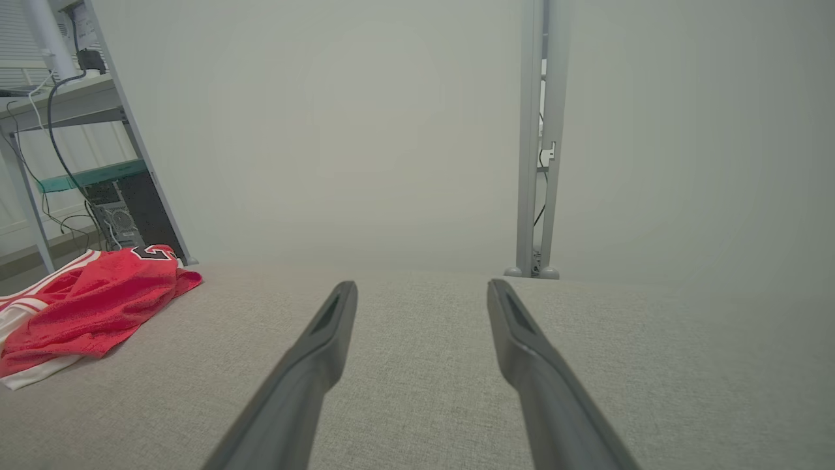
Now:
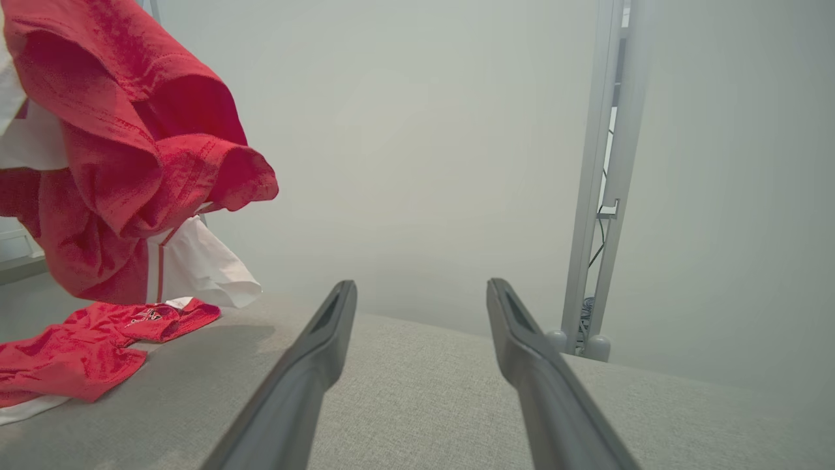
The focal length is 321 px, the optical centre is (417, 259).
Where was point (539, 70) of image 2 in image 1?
[476, 30]
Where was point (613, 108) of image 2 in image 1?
[544, 63]
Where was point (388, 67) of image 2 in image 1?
[335, 33]
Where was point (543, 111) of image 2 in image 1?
[483, 69]
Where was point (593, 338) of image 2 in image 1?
[544, 270]
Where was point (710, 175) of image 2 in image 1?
[628, 119]
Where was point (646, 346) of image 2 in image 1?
[587, 275]
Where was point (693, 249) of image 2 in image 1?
[618, 185]
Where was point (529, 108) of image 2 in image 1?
[470, 66]
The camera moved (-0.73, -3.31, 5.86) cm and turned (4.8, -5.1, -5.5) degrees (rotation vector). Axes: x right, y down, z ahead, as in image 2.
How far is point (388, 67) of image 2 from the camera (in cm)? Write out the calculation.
Same point in image 1: (335, 33)
Lens distortion: small
Corrected for the turn = (335, 33) rotated by (-4.8, 5.1, 5.5) degrees = (387, 69)
Parallax in y = 69 - 67 = 2 px, too small to triangulate
Depth by eye ≈ 59.9 cm
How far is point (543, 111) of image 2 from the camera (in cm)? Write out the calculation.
Same point in image 1: (483, 69)
Lens distortion: small
Corrected for the turn = (483, 69) rotated by (-4.8, 5.1, 5.5) degrees = (526, 108)
Parallax in x = 526 - 543 = -17 px
Pixels from centre = 526 - 417 = 109 px
Depth = (focal length × move right - pixels from centre × move ahead) / parallax = (321 × (-0.73) - 109 × 5.86) / (-17) = (-234.33 - 638.74) / (-17) = -873.07 / (-17) = 51.4 cm
